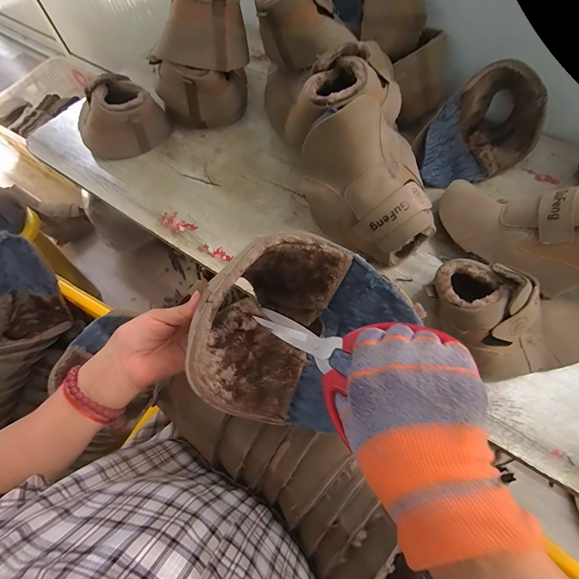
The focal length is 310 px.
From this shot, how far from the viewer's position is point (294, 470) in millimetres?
319

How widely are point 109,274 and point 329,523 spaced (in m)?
1.16

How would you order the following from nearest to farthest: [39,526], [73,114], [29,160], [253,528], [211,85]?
1. [39,526]
2. [253,528]
3. [211,85]
4. [73,114]
5. [29,160]

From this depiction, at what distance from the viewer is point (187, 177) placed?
600 mm

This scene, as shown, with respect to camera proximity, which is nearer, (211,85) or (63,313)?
(211,85)

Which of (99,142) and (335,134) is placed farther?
(99,142)

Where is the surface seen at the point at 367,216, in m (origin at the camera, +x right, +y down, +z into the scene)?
(0.110, -0.101, 0.434)

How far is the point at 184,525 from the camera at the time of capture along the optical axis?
0.23m

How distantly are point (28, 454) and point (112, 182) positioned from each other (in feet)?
1.60

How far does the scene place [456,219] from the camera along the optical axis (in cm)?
50.5

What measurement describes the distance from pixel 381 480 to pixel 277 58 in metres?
0.65

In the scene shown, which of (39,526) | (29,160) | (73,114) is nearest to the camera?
(39,526)

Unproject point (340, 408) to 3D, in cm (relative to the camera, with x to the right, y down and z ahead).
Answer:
(3.9, 9.1, 23.7)

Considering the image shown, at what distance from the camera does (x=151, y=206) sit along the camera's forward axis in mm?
568

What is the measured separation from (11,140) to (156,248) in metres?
0.92

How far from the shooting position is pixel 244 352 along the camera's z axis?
0.31 meters

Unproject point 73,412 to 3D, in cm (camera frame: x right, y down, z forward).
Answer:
(-20.5, 11.7, 29.5)

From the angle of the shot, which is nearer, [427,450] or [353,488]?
[427,450]

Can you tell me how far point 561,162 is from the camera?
0.60 meters

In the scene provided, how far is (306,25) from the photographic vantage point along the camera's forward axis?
0.48 meters

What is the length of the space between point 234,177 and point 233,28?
9.05 inches

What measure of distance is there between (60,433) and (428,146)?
660mm

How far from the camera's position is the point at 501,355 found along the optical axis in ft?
1.29
